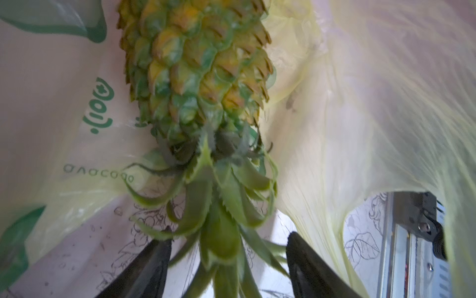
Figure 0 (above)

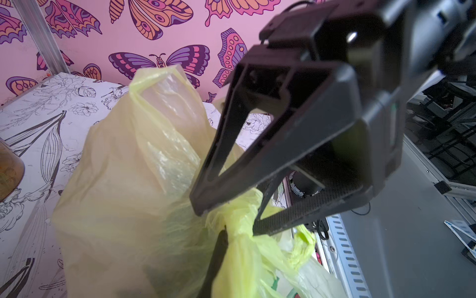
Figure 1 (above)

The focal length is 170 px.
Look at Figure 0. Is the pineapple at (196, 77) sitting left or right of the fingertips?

left

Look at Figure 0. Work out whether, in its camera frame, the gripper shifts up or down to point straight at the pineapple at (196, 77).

up

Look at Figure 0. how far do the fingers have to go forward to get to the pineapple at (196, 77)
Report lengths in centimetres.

2.9

